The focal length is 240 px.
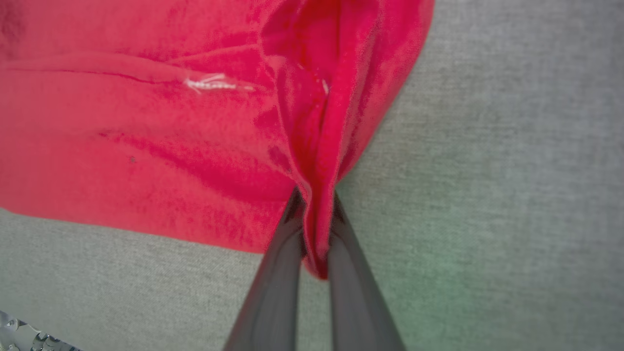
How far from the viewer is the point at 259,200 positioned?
0.100 metres

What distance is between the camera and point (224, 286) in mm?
109

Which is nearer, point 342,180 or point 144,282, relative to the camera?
point 342,180

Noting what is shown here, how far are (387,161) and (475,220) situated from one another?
0.038 metres

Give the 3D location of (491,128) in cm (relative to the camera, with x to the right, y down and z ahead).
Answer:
(6.3, -1.5, 8.2)

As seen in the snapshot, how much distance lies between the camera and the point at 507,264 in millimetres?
85

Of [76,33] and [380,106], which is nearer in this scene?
[380,106]

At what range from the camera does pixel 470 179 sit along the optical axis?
84mm

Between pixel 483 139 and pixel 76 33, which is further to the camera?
pixel 76 33

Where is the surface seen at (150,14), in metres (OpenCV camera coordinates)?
(-0.072, -0.071, 0.103)

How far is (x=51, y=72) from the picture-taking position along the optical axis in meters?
0.115

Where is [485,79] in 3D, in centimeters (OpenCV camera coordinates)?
(6.1, -3.2, 8.1)

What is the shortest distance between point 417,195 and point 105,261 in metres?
0.158

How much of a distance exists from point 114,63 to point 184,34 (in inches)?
1.51

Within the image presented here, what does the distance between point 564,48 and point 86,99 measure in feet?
0.650

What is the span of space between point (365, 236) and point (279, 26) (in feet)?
0.285

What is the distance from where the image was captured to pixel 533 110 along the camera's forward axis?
7.9 centimetres

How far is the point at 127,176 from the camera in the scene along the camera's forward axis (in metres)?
0.112

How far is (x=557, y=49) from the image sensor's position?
0.077 metres

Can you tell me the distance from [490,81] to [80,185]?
7.51 inches

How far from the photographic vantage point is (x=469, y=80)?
8.2cm
